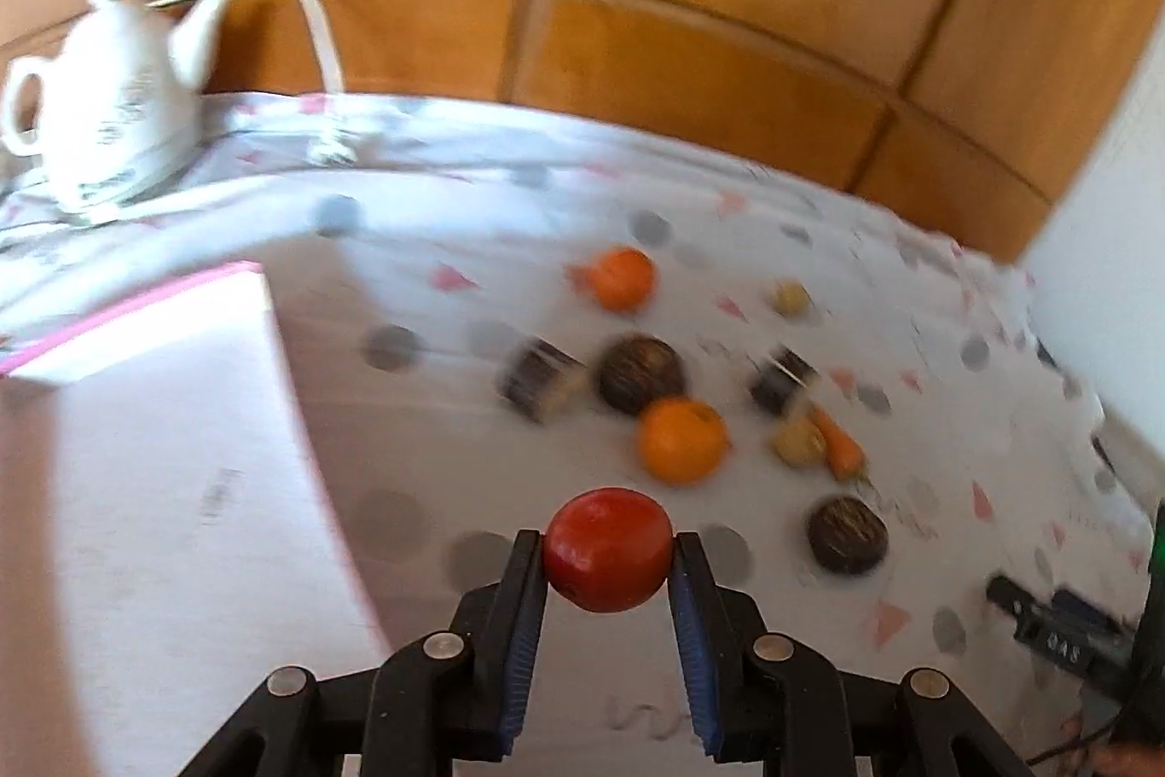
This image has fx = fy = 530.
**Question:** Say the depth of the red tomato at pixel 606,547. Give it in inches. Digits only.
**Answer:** 4

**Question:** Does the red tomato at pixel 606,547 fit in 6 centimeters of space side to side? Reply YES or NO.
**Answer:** YES

